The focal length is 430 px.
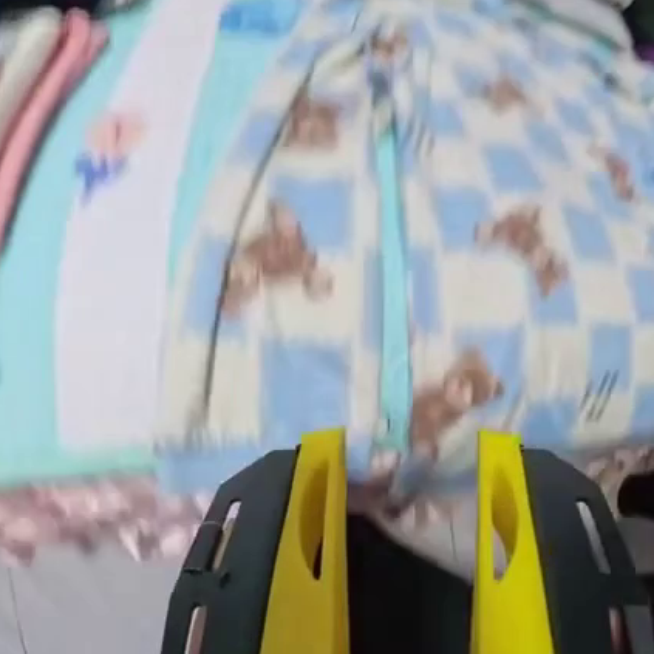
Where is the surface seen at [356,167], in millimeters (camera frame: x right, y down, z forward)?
(23, -151, 406)

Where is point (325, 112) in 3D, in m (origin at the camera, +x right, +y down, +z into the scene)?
(-0.009, -0.224, 0.437)

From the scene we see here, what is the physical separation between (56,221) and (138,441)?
0.641 feet

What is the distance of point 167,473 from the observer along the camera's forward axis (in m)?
0.310

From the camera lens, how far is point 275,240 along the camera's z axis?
1.199 ft

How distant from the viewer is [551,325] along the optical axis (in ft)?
1.319

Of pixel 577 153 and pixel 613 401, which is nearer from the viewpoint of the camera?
pixel 613 401

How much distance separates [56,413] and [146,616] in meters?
0.726

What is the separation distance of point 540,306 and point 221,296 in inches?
11.75

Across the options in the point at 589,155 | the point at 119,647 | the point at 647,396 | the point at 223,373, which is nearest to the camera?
the point at 223,373

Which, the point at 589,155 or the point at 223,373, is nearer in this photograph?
the point at 223,373

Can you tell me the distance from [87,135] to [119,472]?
0.977ft

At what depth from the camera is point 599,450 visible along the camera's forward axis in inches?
16.97

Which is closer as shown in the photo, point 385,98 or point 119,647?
point 385,98

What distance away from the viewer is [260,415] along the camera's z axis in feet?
1.087

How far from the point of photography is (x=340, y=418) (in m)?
0.337

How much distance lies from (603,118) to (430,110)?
34.9 cm

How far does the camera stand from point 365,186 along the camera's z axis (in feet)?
1.304

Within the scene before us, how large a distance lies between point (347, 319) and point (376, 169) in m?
0.156

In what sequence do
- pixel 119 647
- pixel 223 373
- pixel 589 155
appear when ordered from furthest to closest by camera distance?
pixel 119 647 > pixel 589 155 > pixel 223 373

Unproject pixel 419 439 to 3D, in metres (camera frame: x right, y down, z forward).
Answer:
(0.082, 0.099, 0.371)

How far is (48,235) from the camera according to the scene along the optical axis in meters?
0.330

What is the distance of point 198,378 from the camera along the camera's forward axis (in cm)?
31.9
